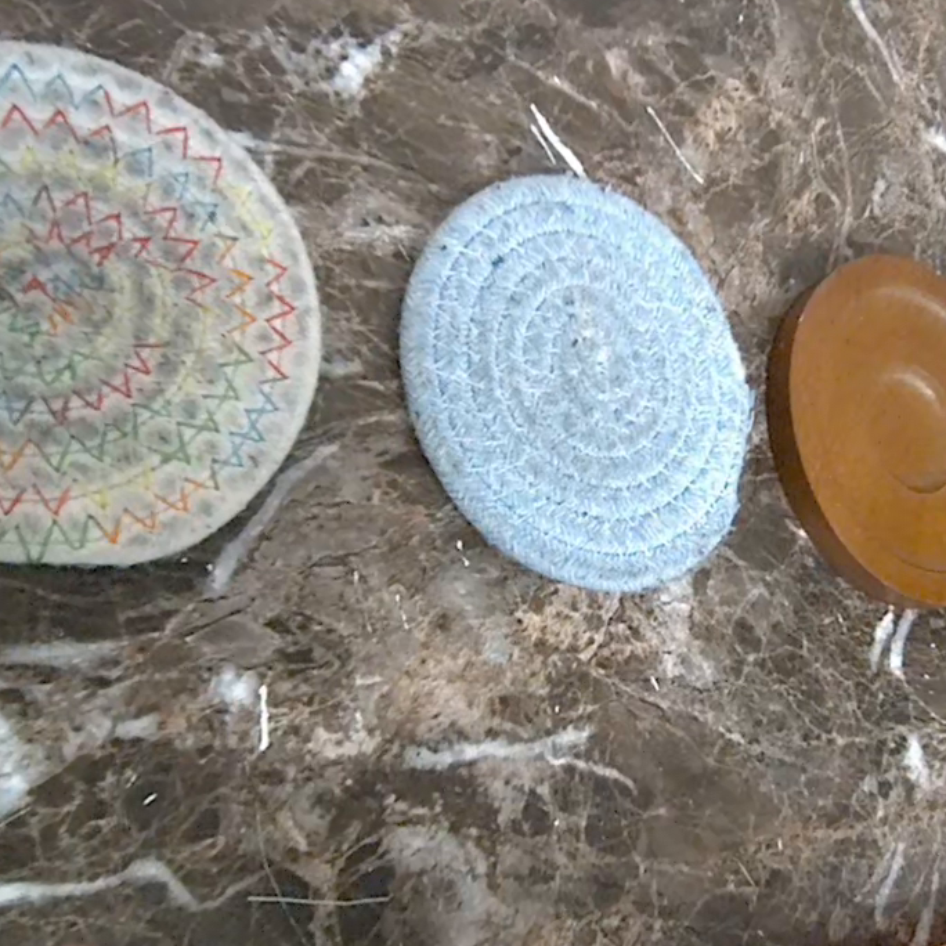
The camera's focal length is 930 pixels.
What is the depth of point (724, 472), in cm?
26.4
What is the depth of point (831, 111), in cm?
32.9
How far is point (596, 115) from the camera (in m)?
0.278
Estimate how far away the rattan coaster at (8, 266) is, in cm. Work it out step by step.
Actual size ~ 10.2 cm
Edge pixels: (13, 43), (13, 562)
Size in the image = 562 - 43 = 519 px
Depth = focal length * actual size / size in the image = 930 * 10.2 / 519 = 18.3 cm
